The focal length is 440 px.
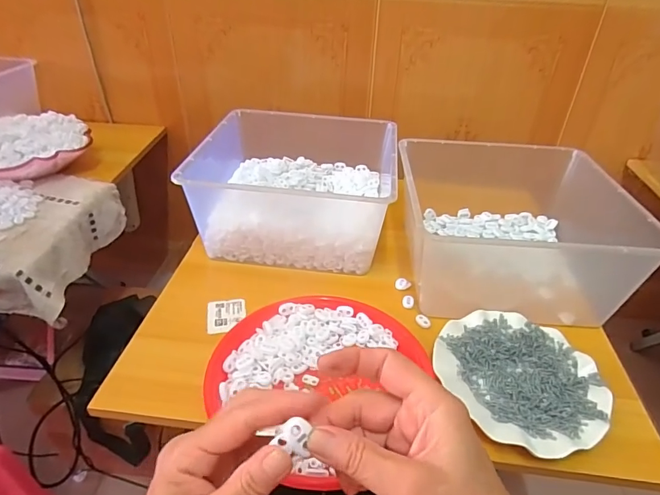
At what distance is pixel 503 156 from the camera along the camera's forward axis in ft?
2.508

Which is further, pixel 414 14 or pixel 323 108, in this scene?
pixel 323 108

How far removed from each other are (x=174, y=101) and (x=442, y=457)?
3.278ft

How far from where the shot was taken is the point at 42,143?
32.10 inches

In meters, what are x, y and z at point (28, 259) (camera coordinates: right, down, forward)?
(-0.440, 0.018, 0.641)

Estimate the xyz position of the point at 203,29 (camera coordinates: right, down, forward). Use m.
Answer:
(-0.262, -0.453, 0.914)

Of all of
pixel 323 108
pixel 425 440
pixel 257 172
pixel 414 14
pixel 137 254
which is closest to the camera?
pixel 425 440

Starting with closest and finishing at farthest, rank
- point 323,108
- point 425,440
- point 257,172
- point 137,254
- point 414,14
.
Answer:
point 425,440 → point 257,172 → point 414,14 → point 323,108 → point 137,254

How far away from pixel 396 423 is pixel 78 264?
66.1 centimetres

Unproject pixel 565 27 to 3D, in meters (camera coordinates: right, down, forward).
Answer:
(0.448, -0.420, 0.839)

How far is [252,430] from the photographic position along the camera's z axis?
242 mm

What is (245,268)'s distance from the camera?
2.134ft

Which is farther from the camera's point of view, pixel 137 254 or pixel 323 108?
pixel 137 254

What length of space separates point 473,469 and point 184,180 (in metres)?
0.483

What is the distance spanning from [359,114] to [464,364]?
666 mm

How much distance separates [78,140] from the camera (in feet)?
2.757

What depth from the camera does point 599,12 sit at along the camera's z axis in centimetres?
81.6

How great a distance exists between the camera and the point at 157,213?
1.209 metres

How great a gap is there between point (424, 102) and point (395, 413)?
847 mm

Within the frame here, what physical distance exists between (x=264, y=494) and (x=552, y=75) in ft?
3.137

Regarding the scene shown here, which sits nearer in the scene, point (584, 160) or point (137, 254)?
point (584, 160)

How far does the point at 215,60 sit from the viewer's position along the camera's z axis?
95.8 cm

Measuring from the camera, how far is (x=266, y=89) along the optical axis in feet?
3.297
